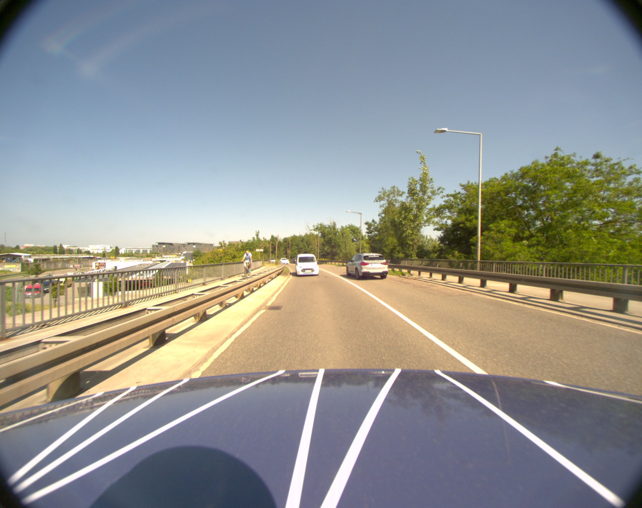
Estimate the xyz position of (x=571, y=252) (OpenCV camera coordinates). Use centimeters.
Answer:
(1253, -19, 1136)

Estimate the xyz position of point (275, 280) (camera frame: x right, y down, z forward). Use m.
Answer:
(-3.02, 1.54, 14.45)

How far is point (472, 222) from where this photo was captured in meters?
16.4

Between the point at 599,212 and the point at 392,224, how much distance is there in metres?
13.6

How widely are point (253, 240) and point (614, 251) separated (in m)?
68.4

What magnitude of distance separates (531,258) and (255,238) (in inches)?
2654

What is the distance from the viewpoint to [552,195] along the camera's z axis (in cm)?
1253

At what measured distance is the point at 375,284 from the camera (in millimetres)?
12463

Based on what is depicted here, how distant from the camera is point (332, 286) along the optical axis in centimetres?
1224

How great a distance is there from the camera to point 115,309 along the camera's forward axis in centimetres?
642

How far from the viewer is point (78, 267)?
7353 cm

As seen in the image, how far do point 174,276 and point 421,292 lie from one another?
31.8ft

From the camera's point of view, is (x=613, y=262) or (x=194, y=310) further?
(x=613, y=262)

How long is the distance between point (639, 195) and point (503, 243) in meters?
8.52

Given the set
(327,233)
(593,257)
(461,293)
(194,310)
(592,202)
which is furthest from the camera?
(327,233)

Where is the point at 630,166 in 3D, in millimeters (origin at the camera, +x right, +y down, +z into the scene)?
(18884, -5496, 13786)

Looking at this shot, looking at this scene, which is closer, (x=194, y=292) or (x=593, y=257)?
(x=194, y=292)

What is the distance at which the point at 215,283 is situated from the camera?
1249 cm

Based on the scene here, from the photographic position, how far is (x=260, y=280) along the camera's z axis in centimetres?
902

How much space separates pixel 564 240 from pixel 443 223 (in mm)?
11007

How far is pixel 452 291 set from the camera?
9397 millimetres

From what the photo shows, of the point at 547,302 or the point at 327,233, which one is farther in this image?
the point at 327,233

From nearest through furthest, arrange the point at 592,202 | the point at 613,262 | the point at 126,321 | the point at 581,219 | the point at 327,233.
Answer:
the point at 126,321 → the point at 613,262 → the point at 592,202 → the point at 581,219 → the point at 327,233
